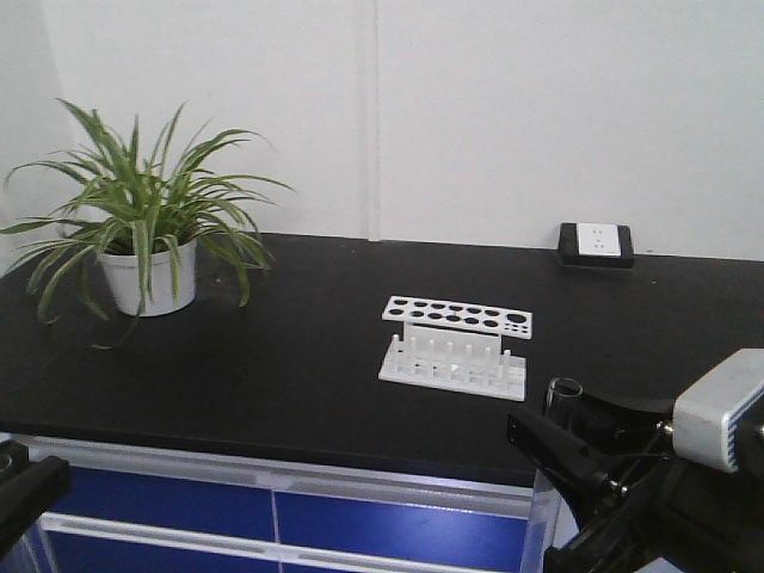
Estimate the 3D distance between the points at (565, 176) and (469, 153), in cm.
21.7
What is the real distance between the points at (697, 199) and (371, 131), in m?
0.733
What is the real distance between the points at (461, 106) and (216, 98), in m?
0.570
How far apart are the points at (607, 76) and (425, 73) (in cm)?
37.7
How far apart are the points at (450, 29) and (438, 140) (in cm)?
22.9
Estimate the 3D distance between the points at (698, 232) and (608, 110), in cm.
34.5
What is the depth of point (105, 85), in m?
1.403
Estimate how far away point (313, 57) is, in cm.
129.4
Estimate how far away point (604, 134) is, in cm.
127.2
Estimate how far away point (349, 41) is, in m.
1.269
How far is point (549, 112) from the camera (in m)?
1.267
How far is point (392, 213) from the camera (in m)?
1.409
